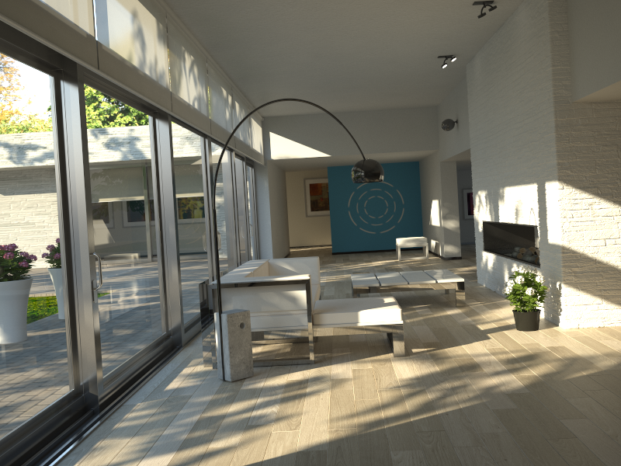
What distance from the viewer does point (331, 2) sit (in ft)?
20.7

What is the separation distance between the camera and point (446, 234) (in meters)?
13.6

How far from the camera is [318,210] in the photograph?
2099 centimetres

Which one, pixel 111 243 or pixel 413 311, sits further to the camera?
pixel 413 311

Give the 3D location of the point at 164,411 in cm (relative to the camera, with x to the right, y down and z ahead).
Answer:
(-88, 108, 419)

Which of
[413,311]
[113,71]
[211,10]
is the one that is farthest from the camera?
[413,311]

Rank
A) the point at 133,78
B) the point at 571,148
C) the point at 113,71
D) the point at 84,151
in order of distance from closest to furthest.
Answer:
1. the point at 84,151
2. the point at 113,71
3. the point at 133,78
4. the point at 571,148

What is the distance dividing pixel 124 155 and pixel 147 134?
724 millimetres

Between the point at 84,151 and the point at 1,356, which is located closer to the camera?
the point at 1,356

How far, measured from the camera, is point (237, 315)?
4.83 meters

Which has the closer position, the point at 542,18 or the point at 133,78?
the point at 133,78

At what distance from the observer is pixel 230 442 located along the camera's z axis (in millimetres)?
3545

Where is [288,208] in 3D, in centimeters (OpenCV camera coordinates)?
(-67, -75, 2104)

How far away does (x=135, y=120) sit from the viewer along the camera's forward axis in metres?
5.53

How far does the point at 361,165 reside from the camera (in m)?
5.78

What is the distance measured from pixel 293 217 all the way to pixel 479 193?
12.2m

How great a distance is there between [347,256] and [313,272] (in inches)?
356

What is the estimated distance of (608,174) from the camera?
5894 mm

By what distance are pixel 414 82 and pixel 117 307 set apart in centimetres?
718

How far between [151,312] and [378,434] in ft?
9.06

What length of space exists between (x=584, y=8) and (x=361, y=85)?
213 inches

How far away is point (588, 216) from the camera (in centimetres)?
592

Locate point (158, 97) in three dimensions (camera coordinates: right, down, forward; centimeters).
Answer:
(-125, -112, 568)
